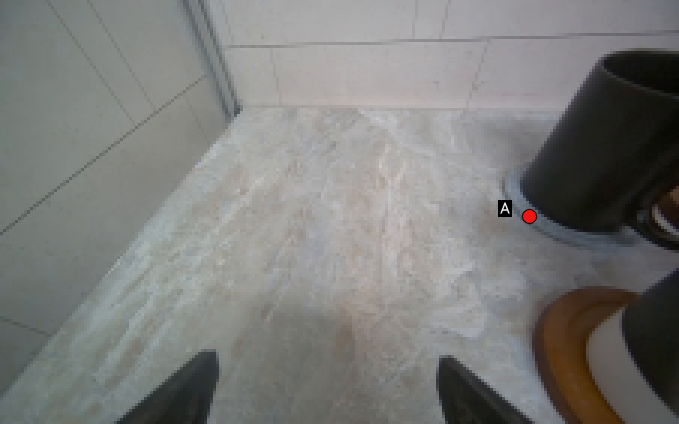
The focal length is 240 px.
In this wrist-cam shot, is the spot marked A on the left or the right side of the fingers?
Right
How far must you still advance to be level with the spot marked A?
Roughly 13.1 cm
